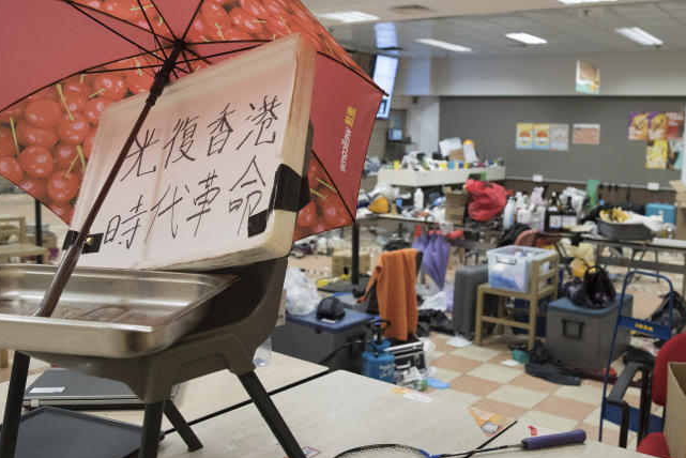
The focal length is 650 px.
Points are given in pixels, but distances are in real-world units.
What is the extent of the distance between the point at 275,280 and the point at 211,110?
0.92ft

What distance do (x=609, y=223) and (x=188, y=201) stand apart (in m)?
5.01

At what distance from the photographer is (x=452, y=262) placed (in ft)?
28.2

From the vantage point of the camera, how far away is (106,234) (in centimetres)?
114

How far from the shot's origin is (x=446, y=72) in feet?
44.3

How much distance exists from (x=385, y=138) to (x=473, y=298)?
9269 mm

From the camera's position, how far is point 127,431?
4.56 feet

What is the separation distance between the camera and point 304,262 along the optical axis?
8.20m

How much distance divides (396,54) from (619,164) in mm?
4899

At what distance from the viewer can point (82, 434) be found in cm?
139

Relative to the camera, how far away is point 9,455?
3.66 ft

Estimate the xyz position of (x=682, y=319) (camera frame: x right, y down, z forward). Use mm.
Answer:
(2444, 652, 4576)

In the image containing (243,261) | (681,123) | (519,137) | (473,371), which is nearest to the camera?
(243,261)

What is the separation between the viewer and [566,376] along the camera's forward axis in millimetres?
4404

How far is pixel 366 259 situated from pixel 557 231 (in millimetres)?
1931

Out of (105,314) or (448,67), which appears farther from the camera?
(448,67)

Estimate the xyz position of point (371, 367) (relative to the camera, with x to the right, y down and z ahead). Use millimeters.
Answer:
(167, 779, 3706)

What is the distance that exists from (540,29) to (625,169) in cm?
348

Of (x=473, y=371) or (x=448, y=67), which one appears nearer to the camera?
(x=473, y=371)

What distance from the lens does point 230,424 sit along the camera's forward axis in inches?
59.7

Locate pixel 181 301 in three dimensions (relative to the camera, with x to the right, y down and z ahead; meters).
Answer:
(-0.24, 0.11, 1.00)

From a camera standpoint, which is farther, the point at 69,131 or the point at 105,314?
the point at 69,131

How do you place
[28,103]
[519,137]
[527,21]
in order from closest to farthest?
[28,103] < [527,21] < [519,137]
